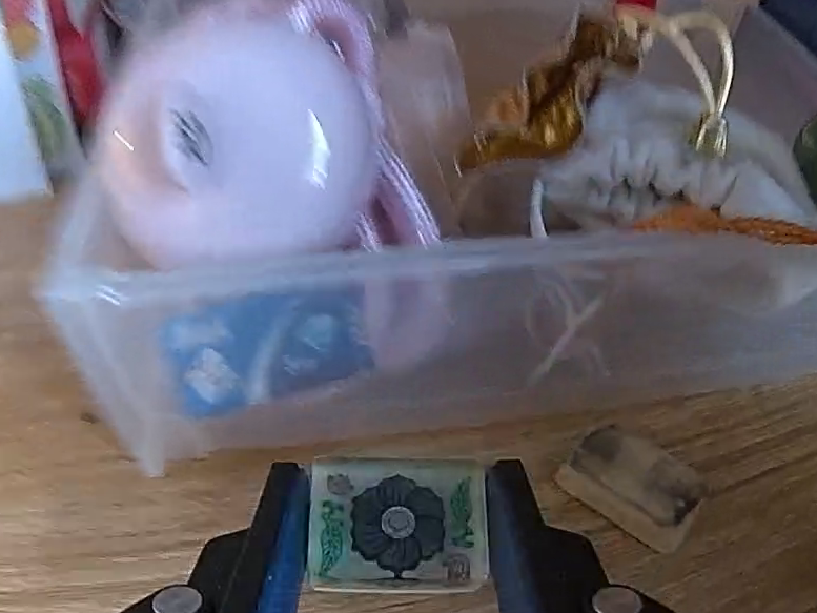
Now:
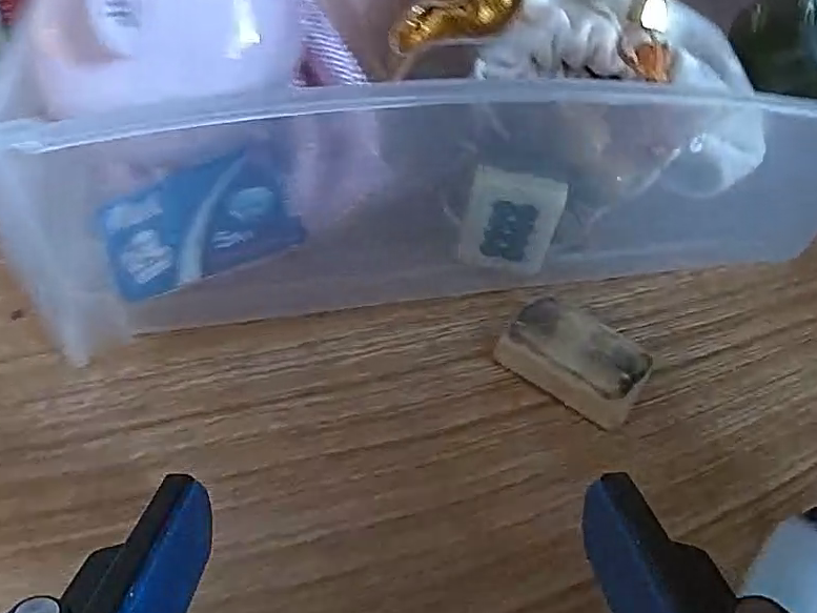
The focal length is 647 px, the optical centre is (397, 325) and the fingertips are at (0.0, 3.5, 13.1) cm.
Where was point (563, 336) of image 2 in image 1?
[622, 465]
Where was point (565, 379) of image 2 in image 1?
[624, 508]
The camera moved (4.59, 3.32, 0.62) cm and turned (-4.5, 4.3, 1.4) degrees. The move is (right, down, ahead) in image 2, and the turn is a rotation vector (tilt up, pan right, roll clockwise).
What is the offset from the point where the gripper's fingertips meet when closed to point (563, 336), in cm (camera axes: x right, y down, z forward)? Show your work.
In image 1: (622, 465)
Lens distortion: too large to triangulate
Depth by eye ≈ 18.4 cm
Right of the camera = (x - centre x) × depth / focal length = (563 - 397) × 18.4 / 647 = 4.7 cm
Down from the camera = (y - centre y) × depth / focal length = (336 - 325) × 18.4 / 647 = 0.3 cm
From the fingertips = (right, down, depth) - fingertips = (4.7, 0.3, 18.4) - (0.0, 3.5, 13.1) = (4.7, -3.2, 5.3) cm
Between the fingers? no
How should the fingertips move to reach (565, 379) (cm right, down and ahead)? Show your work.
In image 1: (624, 508)
Lens distortion: too large to triangulate
Depth by eye ≈ 17.6 cm
Right of the camera = (x - centre x) × depth / focal length = (565 - 397) × 17.6 / 647 = 4.6 cm
Down from the camera = (y - centre y) × depth / focal length = (379 - 325) × 17.6 / 647 = 1.5 cm
From the fingertips = (right, down, depth) - fingertips = (4.6, 1.5, 17.6) - (0.0, 3.5, 13.1) = (4.6, -2.0, 4.5) cm
Between the fingers? no
